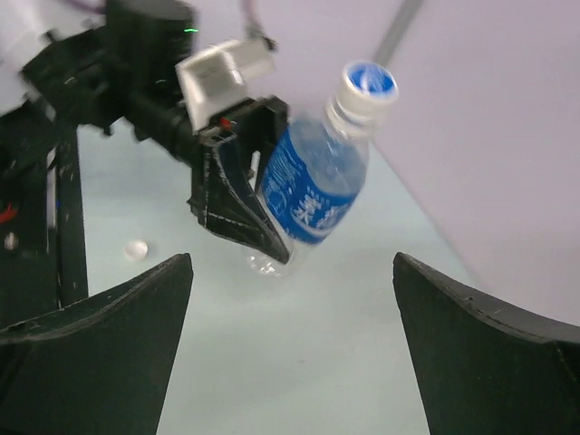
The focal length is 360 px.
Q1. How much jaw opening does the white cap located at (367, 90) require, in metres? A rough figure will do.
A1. 0.03 metres

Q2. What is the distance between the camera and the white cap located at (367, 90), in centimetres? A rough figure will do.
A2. 17 centimetres

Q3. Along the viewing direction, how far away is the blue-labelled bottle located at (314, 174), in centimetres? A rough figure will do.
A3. 21 centimetres

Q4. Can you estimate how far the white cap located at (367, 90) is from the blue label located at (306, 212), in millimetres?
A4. 92 millimetres

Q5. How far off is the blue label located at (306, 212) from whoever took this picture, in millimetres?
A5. 238 millimetres

